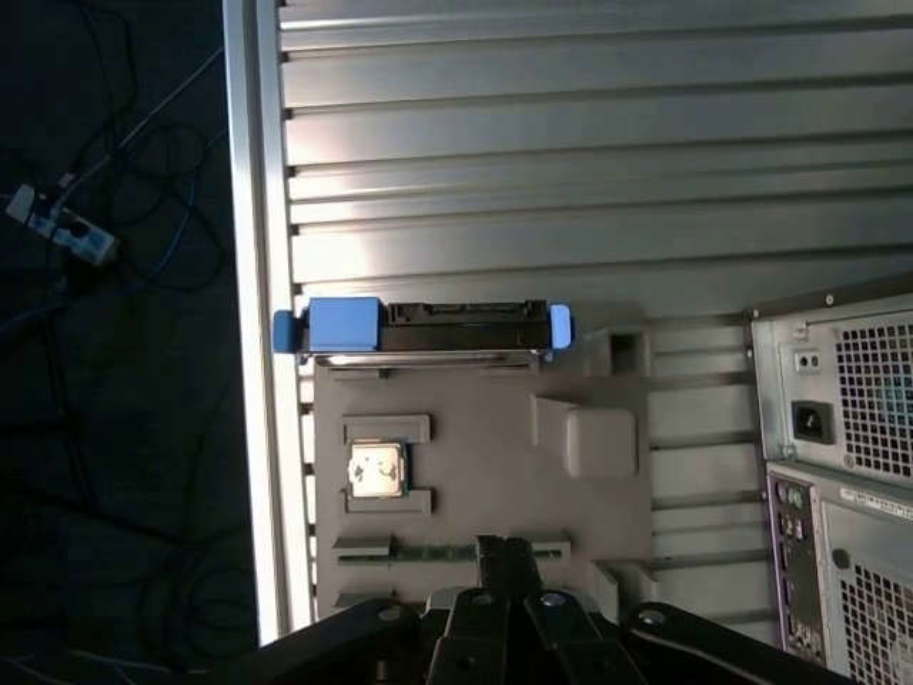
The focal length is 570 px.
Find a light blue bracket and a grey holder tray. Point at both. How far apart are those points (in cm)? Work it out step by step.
Light blue bracket: at (344, 326), depth ~ 21.4 cm
Grey holder tray: at (485, 444), depth ~ 36.6 cm
Offset across the image ~ 9.3 cm
Depth offset = 36.6 - 21.4 = 15.2 cm
Distance = sqrt(offset across the image**2 + depth offset**2) = sqrt(9.3**2 + 15.2**2) = 17.8 cm
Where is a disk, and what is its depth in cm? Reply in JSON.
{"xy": [424, 326], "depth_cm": 22.0}
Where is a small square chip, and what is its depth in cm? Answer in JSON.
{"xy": [378, 468], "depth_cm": 35.2}
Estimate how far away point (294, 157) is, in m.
0.377
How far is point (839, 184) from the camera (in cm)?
38.0
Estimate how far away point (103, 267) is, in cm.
118.1
